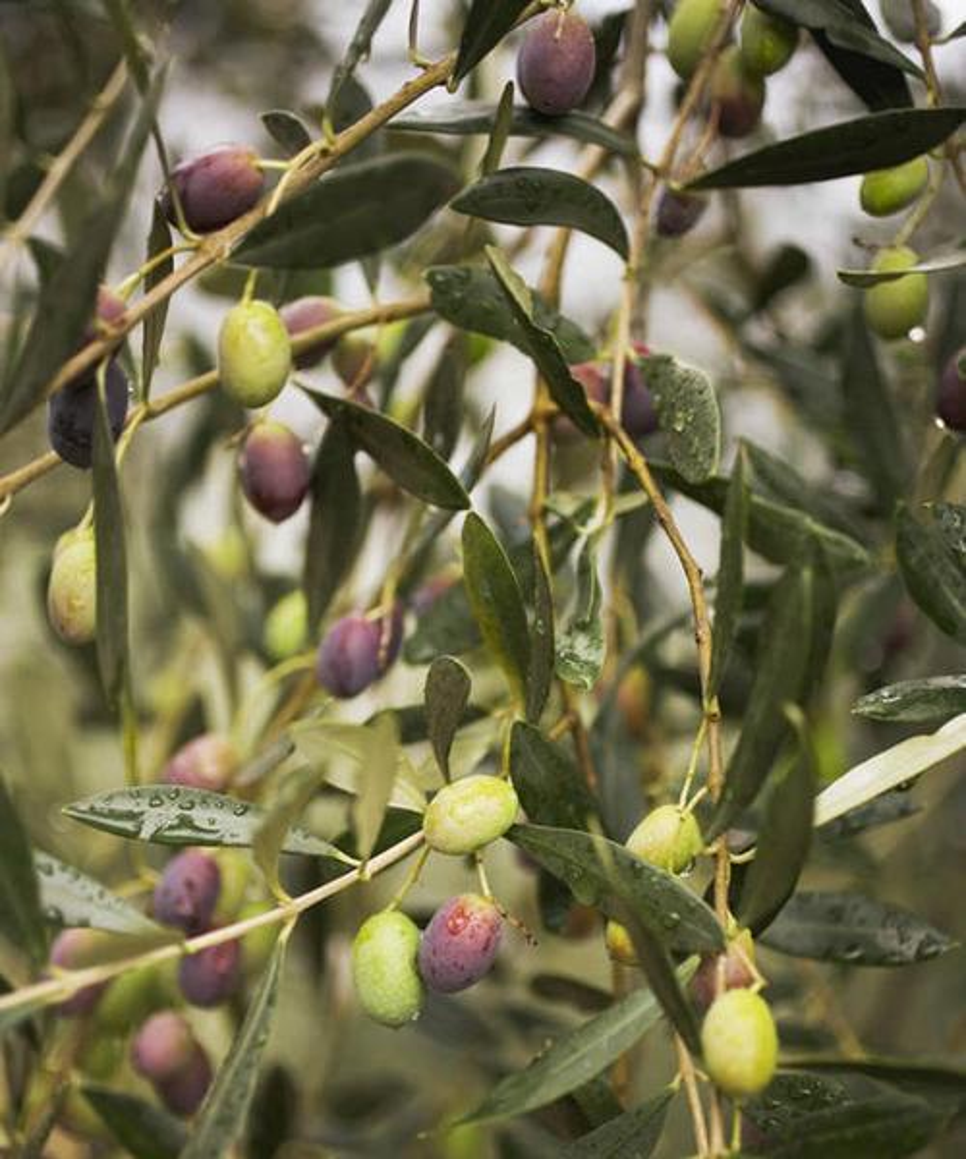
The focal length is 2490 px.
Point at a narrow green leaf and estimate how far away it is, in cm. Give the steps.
Pixel: (109, 559)
Edges: (101, 373), (113, 706)
Apparent size = √((113 − 101)² + (706 − 373)²) = 333 px
Real size ≈ 5.8 cm
Depth = focal length × real size / apparent size = 2490 × 5.8 / 333 = 43.4 cm
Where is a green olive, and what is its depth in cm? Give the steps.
Pixel: (387, 968)
Edges: (385, 910), (393, 1026)
Apparent size = √((393 − 385)² + (1026 − 910)²) = 116 px
Real size ≈ 2.1 cm
Depth = focal length × real size / apparent size = 2490 × 2.1 / 116 = 45.1 cm
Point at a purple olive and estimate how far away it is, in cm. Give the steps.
Pixel: (84, 414)
Edges: (58, 454), (118, 366)
Apparent size = √((118 − 58)² + (454 − 366)²) = 107 px
Real size ≈ 1.9 cm
Depth = focal length × real size / apparent size = 2490 × 1.9 / 107 = 44.2 cm
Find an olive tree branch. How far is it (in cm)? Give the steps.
Pixel: (252, 219)
Edges: (43, 393), (453, 56)
Apparent size = √((453 − 43)² + (393 − 56)²) = 531 px
Real size ≈ 9.6 cm
Depth = focal length × real size / apparent size = 2490 × 9.6 / 531 = 45.0 cm
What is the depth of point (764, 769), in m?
0.414
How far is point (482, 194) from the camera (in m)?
0.463
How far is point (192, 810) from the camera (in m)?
0.448
